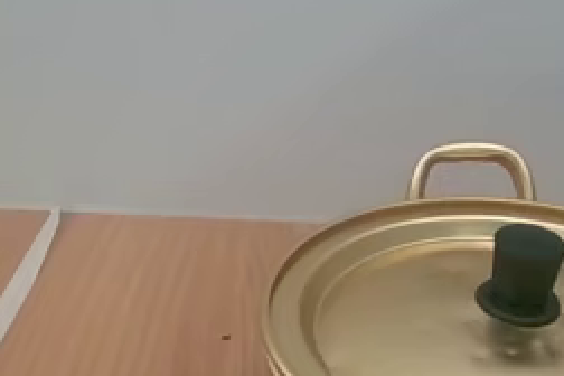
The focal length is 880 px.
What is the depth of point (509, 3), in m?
0.437
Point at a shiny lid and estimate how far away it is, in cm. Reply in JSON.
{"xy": [421, 336], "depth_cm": 27.6}
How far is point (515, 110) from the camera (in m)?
0.467
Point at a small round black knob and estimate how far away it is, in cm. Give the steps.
Location: (515, 296)
Edge pixels: (515, 323), (528, 225)
Size in pixels = √((528 − 515)² + (323 − 225)²) = 99 px
True size ≈ 3.2 cm
Distance = focal length × true size ÷ size in pixels = 880 × 3.2 ÷ 99 = 28.4 cm
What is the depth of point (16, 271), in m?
0.436
